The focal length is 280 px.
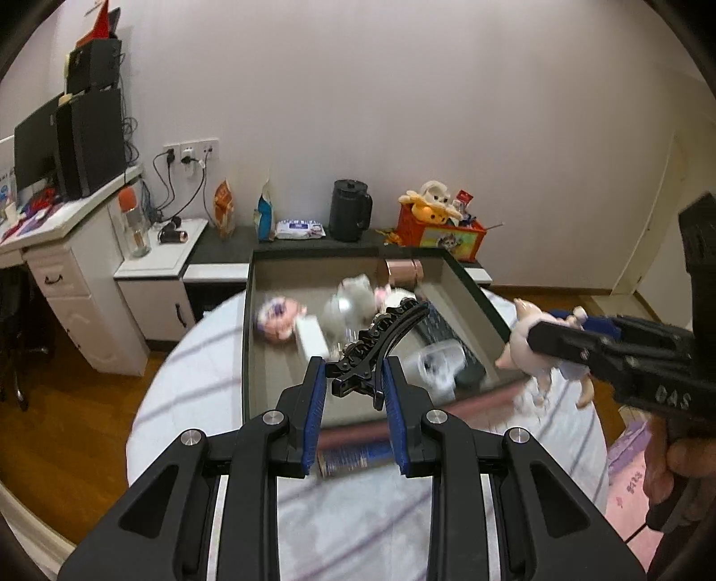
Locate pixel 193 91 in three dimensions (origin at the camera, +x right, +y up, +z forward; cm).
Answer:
(-59.5, 76.2, 69.7)

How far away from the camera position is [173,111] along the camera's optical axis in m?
0.722

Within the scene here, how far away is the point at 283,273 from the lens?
0.355 meters

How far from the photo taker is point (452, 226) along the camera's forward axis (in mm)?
993

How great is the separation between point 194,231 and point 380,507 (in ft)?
3.632

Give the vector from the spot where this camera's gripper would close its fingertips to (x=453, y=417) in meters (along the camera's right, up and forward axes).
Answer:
(0.032, -0.004, -0.055)

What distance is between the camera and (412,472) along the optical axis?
0.215 ft

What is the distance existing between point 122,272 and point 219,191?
480 mm

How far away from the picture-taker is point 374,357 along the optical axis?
0.131 meters

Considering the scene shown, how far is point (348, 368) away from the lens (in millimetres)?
125

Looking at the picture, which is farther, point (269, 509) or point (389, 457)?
point (389, 457)

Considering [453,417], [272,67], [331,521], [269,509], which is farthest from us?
[272,67]

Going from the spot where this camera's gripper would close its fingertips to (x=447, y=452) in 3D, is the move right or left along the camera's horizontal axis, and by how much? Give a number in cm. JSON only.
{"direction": "right", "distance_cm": 2.6}

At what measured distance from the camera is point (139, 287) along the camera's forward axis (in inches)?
30.39

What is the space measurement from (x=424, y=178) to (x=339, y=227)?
43.9 cm

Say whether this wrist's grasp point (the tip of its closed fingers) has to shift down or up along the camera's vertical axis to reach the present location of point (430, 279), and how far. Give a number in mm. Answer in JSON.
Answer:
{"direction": "up", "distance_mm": 58}

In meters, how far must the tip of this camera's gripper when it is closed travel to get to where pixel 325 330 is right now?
0.164

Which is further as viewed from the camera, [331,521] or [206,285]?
[206,285]

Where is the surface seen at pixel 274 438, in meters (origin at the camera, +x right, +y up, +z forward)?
(-0.023, -0.043, 0.072)

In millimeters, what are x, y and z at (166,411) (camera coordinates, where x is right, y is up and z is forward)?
(-180, -114, 205)

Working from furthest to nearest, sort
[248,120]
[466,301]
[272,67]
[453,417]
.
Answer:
[248,120]
[272,67]
[466,301]
[453,417]

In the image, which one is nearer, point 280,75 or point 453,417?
point 453,417

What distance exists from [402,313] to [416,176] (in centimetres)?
109.1

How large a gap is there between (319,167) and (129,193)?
72.8 centimetres

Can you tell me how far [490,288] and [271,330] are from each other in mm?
1645

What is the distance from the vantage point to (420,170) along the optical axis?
3.513 ft

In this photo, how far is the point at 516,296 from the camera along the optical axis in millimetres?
1682
